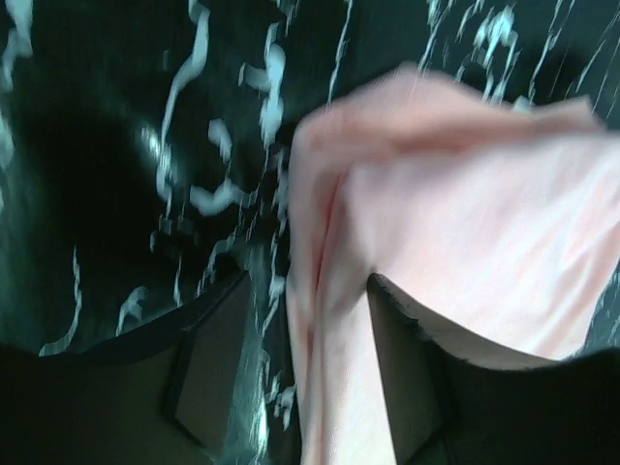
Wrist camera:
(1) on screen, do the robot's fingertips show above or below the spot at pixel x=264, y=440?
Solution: above
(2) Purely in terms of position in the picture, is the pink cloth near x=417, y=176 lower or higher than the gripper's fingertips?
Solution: higher
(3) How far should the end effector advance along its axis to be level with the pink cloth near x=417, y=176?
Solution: 0.025 meters
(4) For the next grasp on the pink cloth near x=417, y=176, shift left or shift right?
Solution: right
